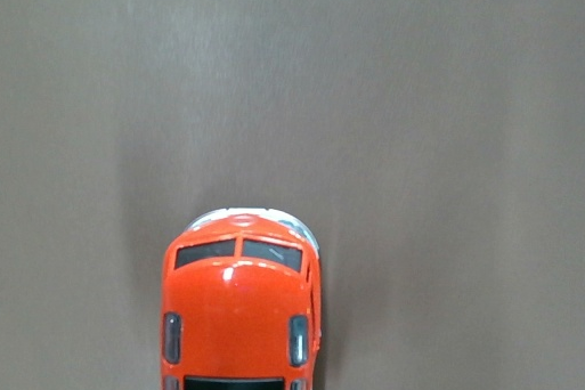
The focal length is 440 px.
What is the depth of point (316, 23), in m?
0.148
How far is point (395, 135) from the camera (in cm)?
15.3
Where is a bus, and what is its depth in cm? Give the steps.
Location: (241, 275)
Edge pixels: (161, 366), (313, 366)
Apparent size = 313 - 161 = 152 px
Physical size: about 4.0 cm
Depth = focal length * physical size / apparent size = 440 * 4.0 / 152 = 11.6 cm
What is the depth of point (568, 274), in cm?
15.9
